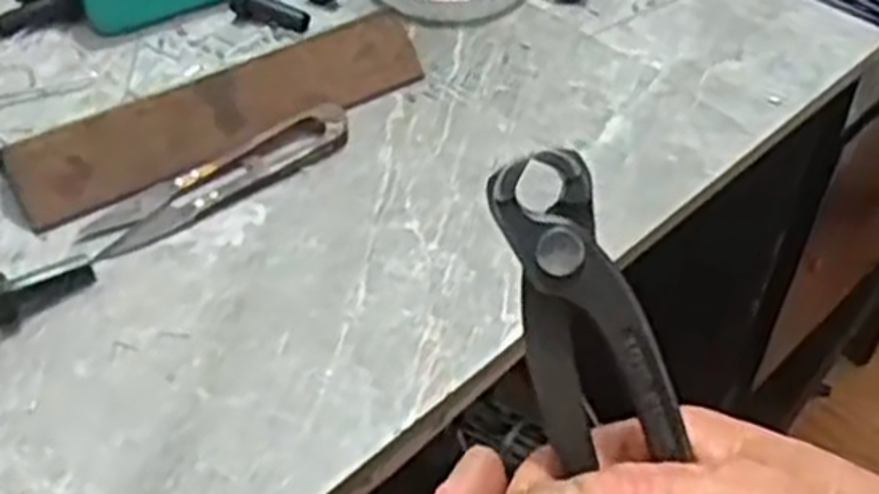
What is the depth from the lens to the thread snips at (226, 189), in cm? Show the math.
Edge pixels: (79, 240), (342, 110)
Real size across the line of sight ≈ 12.2 cm
Apparent size = √((342 − 79)² + (240 − 110)²) = 293 px
Focal length ≈ 1070 px
Distance from the camera = focal length × real size / apparent size = 1070 × 12.2 / 293 = 44.6 cm
